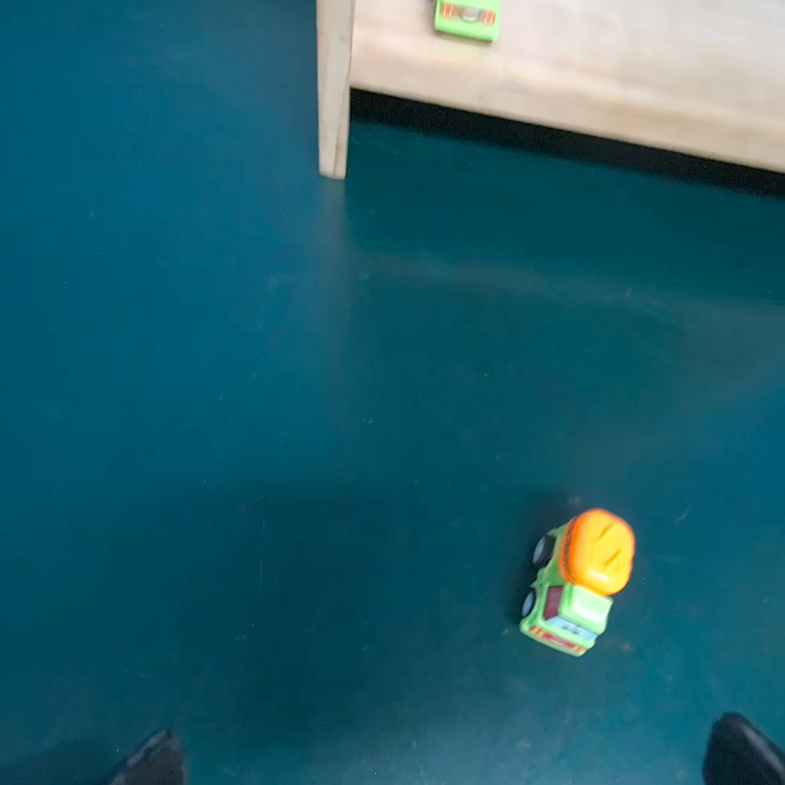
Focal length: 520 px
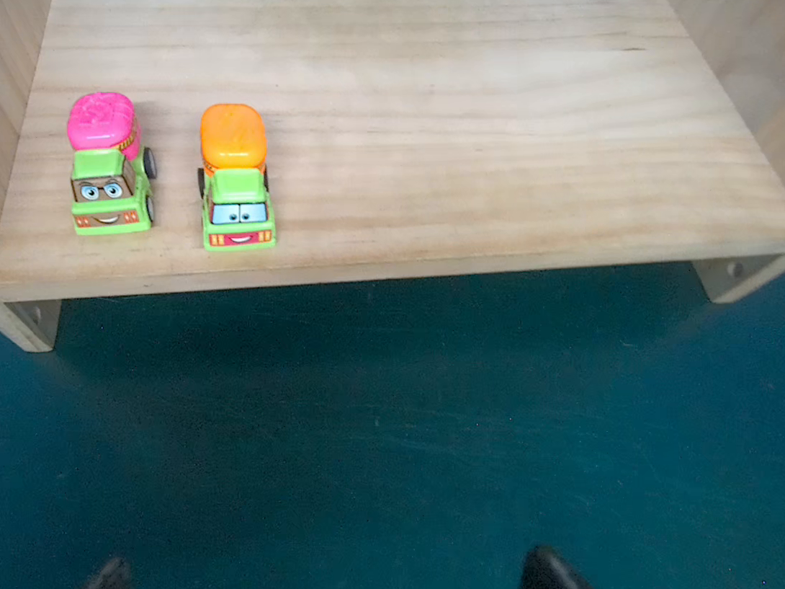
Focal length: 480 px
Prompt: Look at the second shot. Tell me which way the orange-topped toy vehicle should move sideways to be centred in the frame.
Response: Right.

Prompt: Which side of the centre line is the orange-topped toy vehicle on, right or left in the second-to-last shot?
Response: Right.

